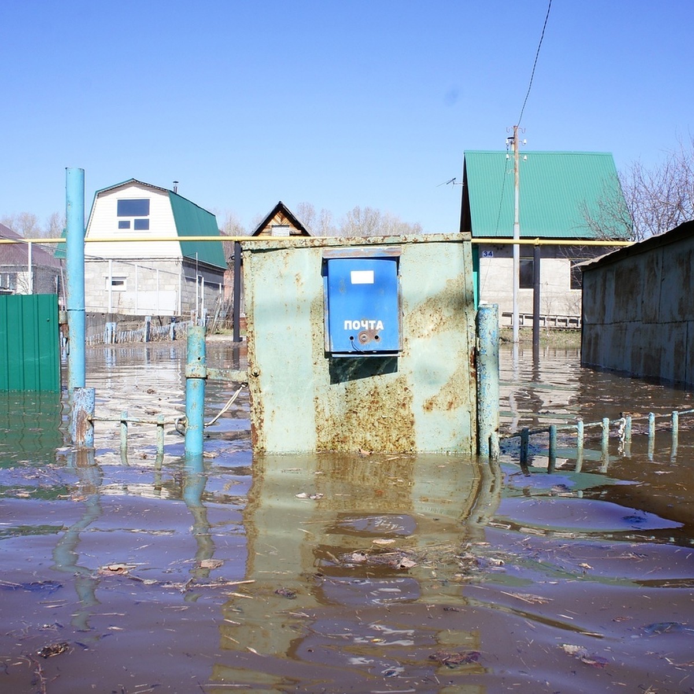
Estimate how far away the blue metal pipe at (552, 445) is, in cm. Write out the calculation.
Opposite edges: (553, 424), (552, 471)
Real span: about 37.2 cm
Span in the image = sqrt((553 - 552)^2 + (471 - 424)^2) = 47 px
Focal length: about 760 px
Distance = focal length * real span / span in the image = 760 * 37.2 / 47 = 601.5 cm
